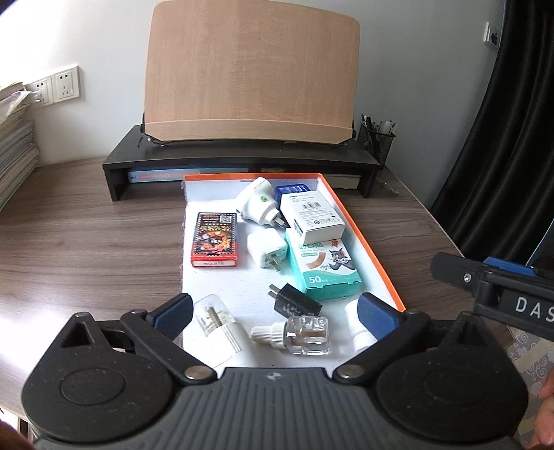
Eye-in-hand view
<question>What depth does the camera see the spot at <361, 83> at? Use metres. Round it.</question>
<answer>0.52 metres.</answer>
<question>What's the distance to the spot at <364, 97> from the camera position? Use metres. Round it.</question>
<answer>I'd say 0.55 metres.</answer>
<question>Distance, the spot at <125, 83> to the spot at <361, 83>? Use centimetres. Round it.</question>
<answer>My estimate is 55 centimetres.</answer>
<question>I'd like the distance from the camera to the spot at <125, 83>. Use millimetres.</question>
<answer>About 427 millimetres.</answer>
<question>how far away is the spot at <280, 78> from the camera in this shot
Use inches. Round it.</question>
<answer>About 15 inches.</answer>
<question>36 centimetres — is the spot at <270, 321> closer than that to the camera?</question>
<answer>Yes.</answer>
